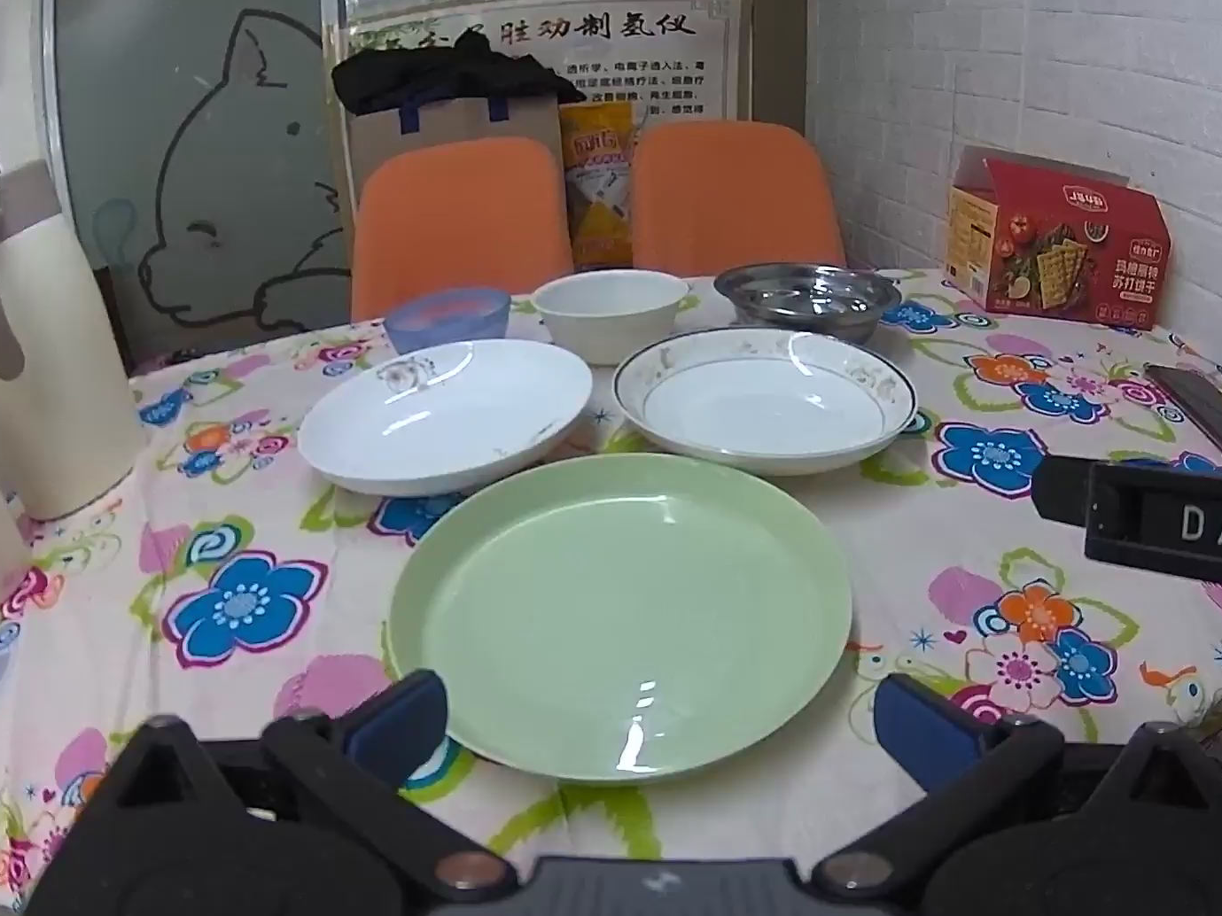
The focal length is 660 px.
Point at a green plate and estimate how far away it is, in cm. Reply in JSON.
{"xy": [619, 615], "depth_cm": 26.4}
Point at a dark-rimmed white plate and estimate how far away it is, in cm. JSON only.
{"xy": [767, 401], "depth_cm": 41.6}
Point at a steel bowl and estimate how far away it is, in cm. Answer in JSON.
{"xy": [805, 298], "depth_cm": 51.2}
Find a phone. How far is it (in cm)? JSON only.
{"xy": [1219, 415], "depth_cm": 39.1}
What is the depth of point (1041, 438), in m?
0.376
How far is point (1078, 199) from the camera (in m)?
0.513
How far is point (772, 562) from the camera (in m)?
0.289
